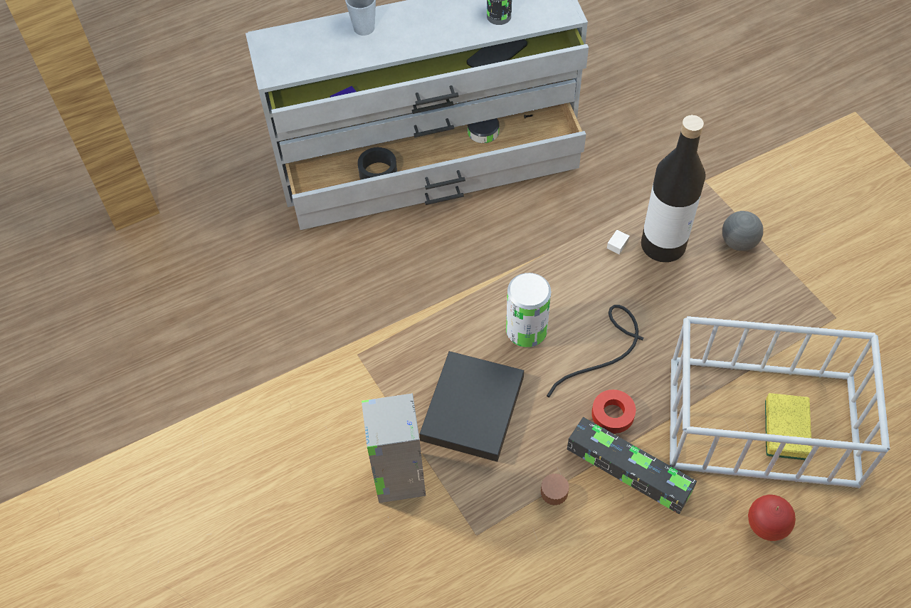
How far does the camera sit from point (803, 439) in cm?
147.2

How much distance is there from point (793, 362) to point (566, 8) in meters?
1.295

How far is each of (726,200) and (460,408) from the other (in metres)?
0.618

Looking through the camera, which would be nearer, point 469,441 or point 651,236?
point 469,441

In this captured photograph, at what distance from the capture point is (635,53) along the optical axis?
10.357ft

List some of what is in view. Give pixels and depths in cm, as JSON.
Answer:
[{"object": "bottle", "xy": [675, 196], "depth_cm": 164.9}]

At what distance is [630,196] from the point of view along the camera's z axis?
2873mm

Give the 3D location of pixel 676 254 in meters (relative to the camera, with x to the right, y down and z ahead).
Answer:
(0.366, -0.082, 1.781)

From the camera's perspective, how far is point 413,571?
152.1 cm

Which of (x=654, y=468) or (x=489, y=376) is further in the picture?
(x=489, y=376)

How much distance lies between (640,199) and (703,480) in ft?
4.577

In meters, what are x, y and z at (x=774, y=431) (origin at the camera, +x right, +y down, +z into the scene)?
(0.475, 0.189, 1.598)

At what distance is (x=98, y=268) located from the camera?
2.783 m

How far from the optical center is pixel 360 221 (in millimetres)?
2848

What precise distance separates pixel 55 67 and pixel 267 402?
1.128 meters

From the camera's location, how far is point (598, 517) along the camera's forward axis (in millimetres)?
1558

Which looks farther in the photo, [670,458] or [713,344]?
[713,344]

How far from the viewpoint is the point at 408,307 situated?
106.30 inches
